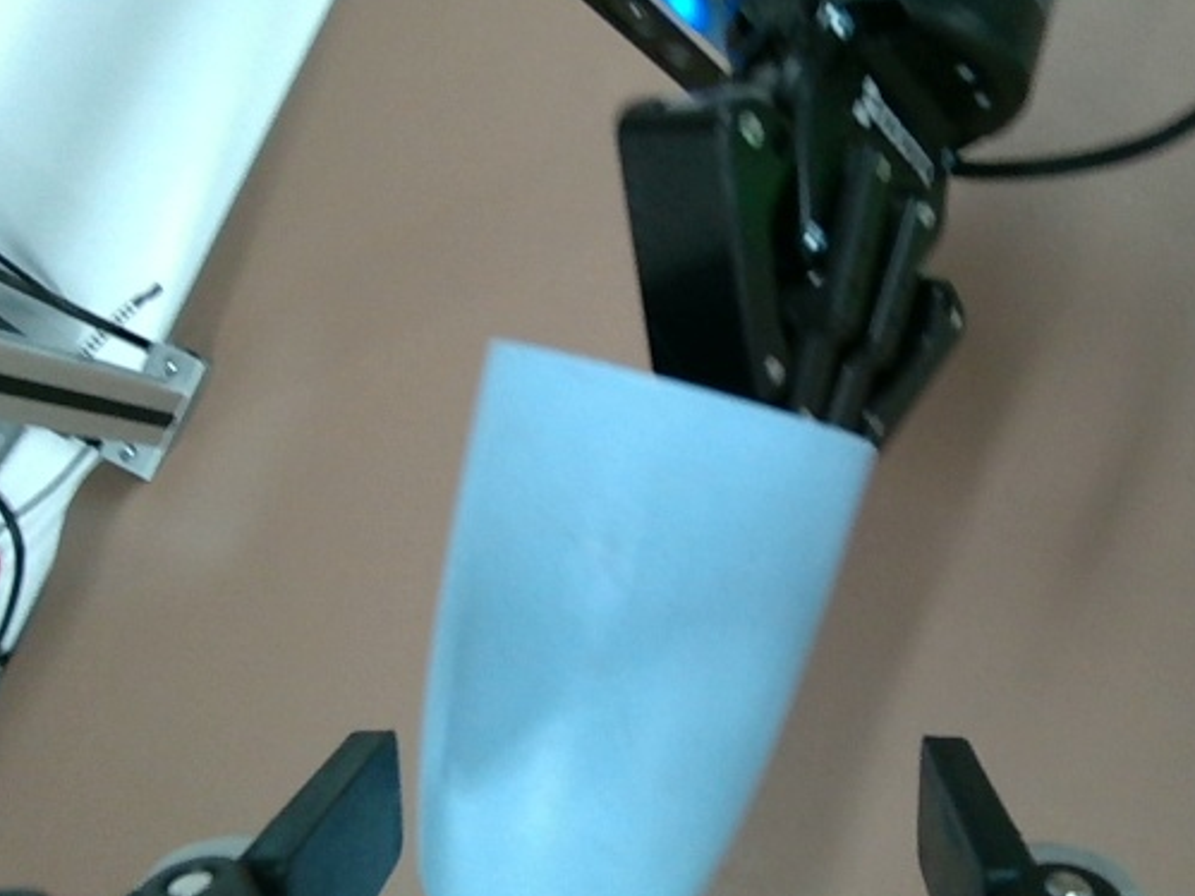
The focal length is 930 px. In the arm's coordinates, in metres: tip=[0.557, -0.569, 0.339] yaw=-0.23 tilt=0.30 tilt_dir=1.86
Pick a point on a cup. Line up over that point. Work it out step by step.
Cup: at (626, 674)
Where the gripper would land: (669, 784)
Gap right in the image: about -0.006 m
Gap up in the image: about 0.020 m
Image right, in the arm's axes = (cos(yaw), sin(yaw)) = (cos(-0.23), sin(-0.23)) = (0.974, -0.228)
Image up, in the arm's axes = (-sin(yaw), cos(yaw)) = (0.228, 0.974)
Move = gap right * image right + gap up * image up = -0.006 * (0.974, -0.228) + 0.020 * (0.228, 0.974) = (-0.001, 0.021) m
Goal = tip + move = (0.557, -0.569) + (-0.001, 0.021) = (0.556, -0.548) m
Length of the move = sqrt((-0.001)^2 + 0.021^2) = 0.021 m
Lined up before the move (within 0.02 m)? 0.021 >= 0.02, so no
